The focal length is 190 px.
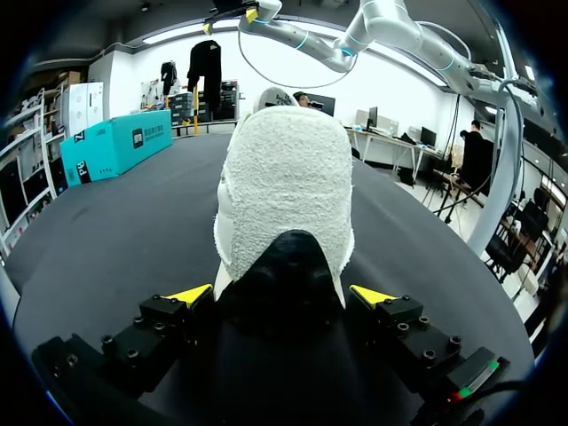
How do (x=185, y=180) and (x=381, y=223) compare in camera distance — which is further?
(x=185, y=180)

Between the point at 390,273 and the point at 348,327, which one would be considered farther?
the point at 390,273

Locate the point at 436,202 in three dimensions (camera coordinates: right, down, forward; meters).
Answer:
(2.570, -0.247, 2.354)

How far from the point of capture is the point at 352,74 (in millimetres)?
2494

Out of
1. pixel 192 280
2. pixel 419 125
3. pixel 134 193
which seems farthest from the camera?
pixel 419 125

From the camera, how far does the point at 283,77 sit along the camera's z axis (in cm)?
248.8

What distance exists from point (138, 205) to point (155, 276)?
0.527 ft

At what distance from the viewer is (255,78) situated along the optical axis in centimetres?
244.1

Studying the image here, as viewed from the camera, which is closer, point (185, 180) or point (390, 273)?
point (390, 273)

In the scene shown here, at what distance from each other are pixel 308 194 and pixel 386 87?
4.13 m

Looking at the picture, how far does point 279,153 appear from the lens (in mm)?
92

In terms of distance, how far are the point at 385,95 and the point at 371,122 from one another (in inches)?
36.60

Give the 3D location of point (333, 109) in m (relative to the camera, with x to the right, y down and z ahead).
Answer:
(0.873, -1.859, 2.764)

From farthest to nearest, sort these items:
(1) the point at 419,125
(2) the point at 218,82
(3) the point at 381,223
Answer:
(1) the point at 419,125 → (2) the point at 218,82 → (3) the point at 381,223

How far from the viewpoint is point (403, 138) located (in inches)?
115.38

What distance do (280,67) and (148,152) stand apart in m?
2.99

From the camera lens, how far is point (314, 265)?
0.09m

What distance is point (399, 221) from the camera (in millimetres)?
233

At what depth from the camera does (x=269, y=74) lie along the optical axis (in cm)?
243.7

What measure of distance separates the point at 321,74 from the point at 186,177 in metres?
3.35

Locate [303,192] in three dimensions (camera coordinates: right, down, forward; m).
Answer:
(0.010, -0.013, 0.094)

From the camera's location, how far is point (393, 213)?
0.824 feet

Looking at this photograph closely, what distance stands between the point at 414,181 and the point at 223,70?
13.284 ft
